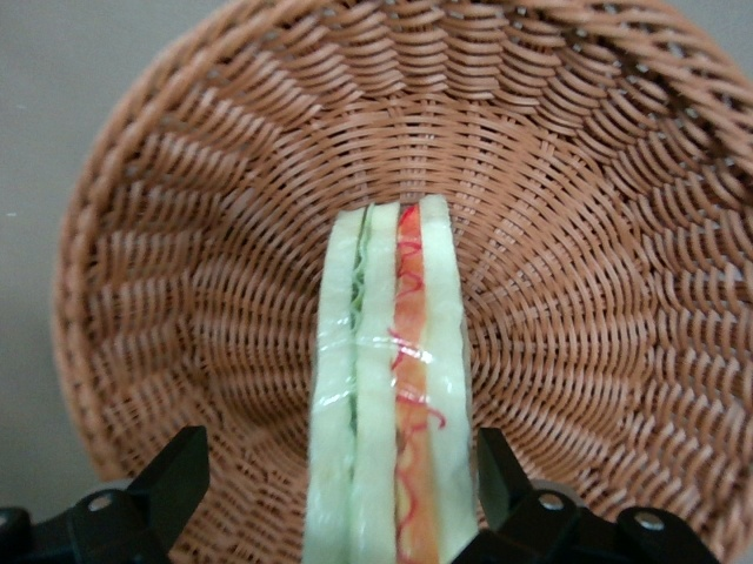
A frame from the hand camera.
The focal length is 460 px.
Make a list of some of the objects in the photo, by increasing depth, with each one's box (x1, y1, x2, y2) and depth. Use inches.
wrapped sandwich: [304, 196, 477, 564], 5.2 in
brown wicker basket: [55, 0, 753, 563], 7.5 in

